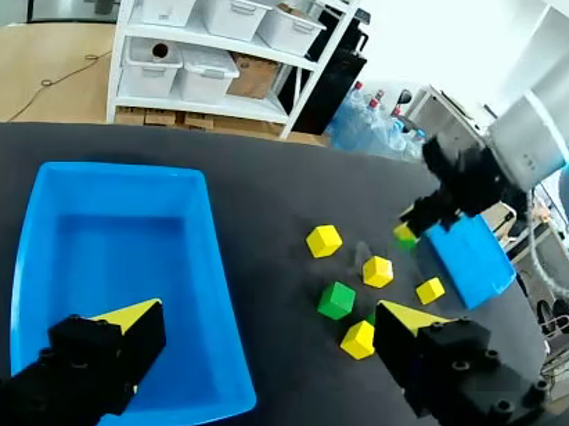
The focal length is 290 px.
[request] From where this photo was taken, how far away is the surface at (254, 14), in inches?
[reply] It's roughly 46.4 inches from the lens.
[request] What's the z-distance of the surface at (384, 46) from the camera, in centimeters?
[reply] About 191.7 centimeters.
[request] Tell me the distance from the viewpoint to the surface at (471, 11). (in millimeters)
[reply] Somewhere near 1762 millimeters.
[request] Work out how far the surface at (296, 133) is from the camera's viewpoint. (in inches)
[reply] 78.3 inches or so.
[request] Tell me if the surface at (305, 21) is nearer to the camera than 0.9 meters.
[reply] no
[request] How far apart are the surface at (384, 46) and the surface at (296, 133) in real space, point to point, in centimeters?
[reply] Roughly 102.3 centimeters.
